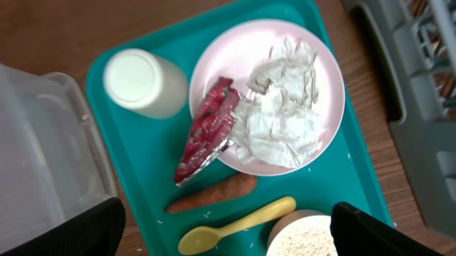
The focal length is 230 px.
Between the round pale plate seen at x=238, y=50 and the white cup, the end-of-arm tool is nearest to the white cup.
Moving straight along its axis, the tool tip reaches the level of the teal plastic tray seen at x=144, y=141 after 0.19 m.
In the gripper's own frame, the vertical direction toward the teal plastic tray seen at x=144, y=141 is down.
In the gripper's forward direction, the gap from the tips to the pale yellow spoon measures 0.13 m.
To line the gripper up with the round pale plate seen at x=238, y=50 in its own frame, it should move 0.01 m right and 0.03 m up.
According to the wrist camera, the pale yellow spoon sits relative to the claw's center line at 0.18 m down.
